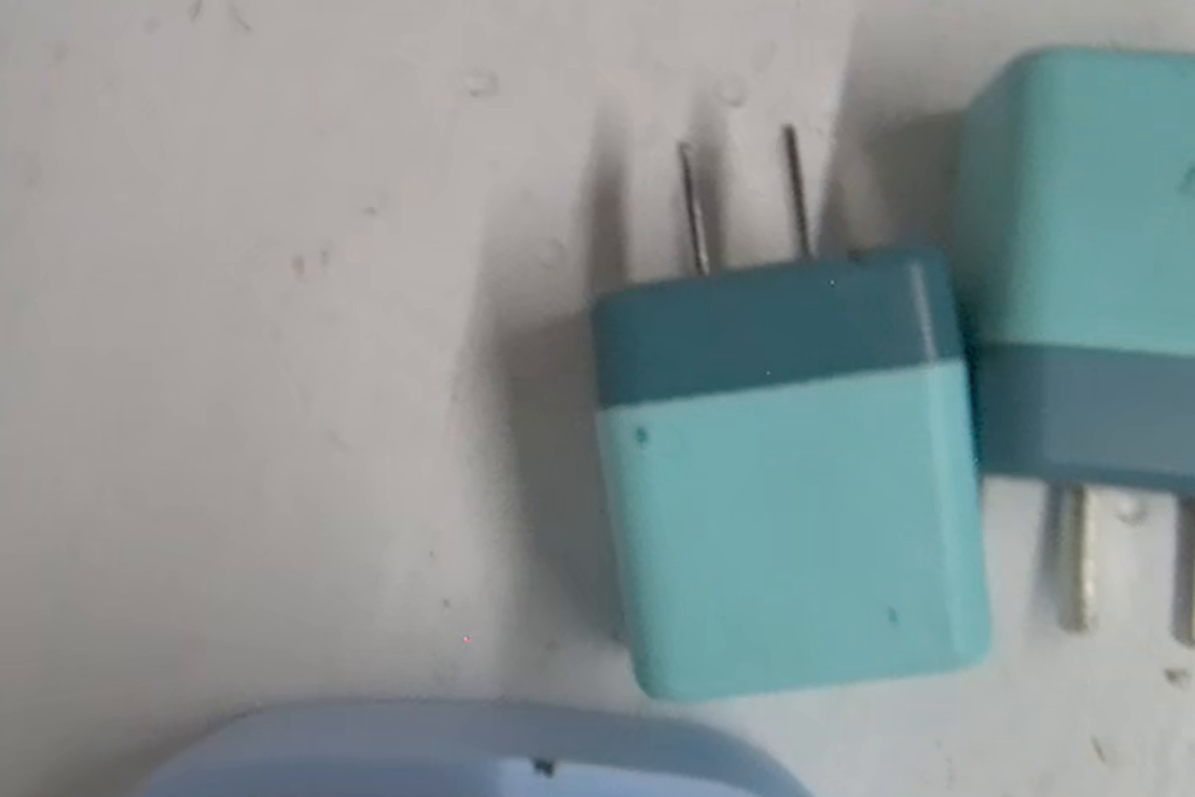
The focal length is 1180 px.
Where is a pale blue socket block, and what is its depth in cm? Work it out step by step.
Position in the image: (792, 500)
Endpoints: (620, 559), (978, 511)
Apparent span = √((978 - 620)² + (559 - 511)²) = 361 px
True span ≈ 3.9 cm
Depth = focal length × true span / apparent span = 1180 × 3.9 / 361 = 12.7 cm
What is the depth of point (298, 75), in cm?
16.6
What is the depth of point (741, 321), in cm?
13.1
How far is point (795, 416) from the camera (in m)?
0.129
